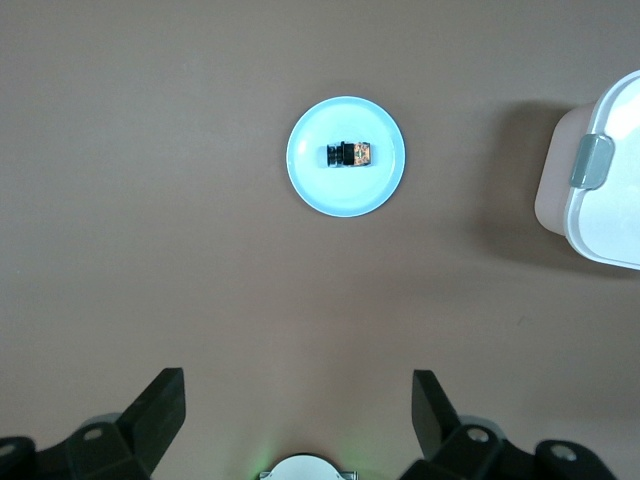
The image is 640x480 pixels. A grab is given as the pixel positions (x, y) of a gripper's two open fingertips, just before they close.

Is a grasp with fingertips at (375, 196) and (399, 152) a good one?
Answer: No

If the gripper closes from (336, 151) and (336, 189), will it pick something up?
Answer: No

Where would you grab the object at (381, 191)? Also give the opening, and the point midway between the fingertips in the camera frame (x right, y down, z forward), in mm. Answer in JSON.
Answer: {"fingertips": [[336, 178], [356, 132]], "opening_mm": 79, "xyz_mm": [37, -141, 617]}

